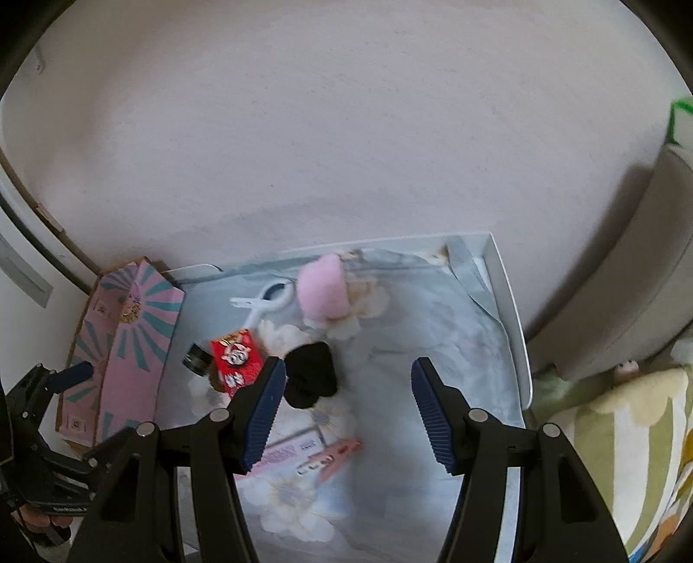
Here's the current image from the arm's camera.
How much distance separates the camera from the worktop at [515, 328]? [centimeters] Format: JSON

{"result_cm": 20.7}

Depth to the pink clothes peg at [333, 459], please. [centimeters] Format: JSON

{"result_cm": 20.7}

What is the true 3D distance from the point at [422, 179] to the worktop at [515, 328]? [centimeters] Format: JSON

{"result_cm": 16.1}

